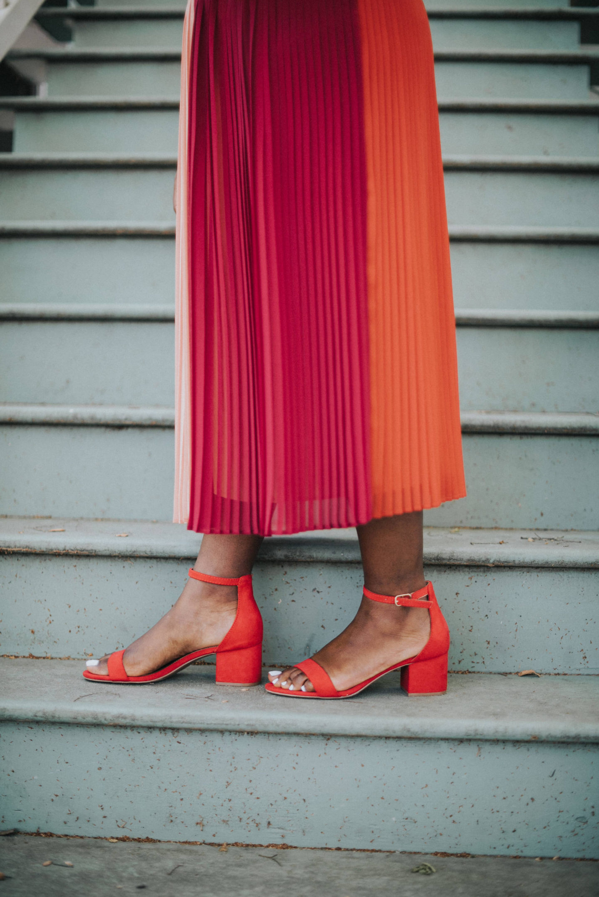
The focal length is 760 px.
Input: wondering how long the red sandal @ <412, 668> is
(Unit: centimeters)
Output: 24.5 cm.
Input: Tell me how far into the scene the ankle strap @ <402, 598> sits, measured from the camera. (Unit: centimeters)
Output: 100.0 cm.
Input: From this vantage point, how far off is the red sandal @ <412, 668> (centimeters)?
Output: 100.4 cm.
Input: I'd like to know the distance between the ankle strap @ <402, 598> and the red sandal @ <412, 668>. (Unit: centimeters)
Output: 9.4 cm.
